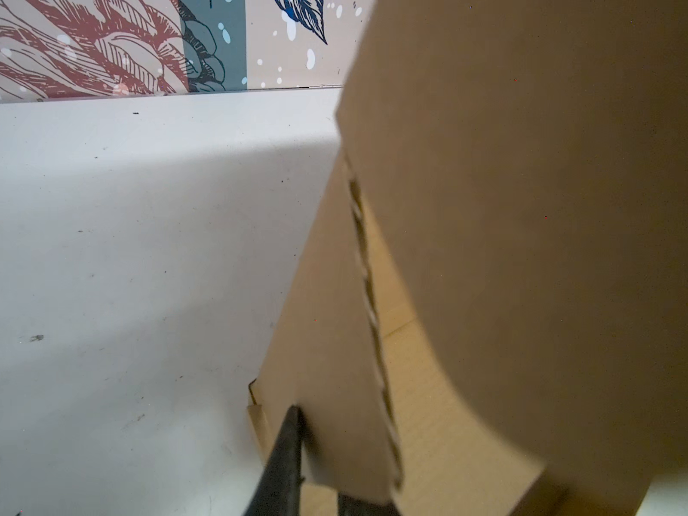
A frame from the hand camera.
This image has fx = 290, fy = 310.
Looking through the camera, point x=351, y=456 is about 0.070 metres away.
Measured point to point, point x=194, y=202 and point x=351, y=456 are 0.274 metres apart.
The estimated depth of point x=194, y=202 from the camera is 0.277 metres.
